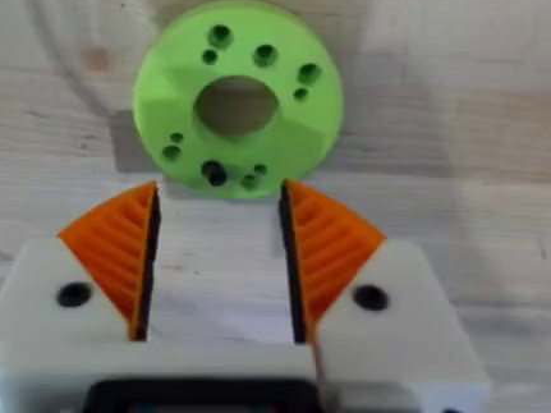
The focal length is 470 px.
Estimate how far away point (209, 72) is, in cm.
18.9
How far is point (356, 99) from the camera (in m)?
0.214
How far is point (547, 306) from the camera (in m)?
0.278
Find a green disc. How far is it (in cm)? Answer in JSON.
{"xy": [235, 37], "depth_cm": 18.1}
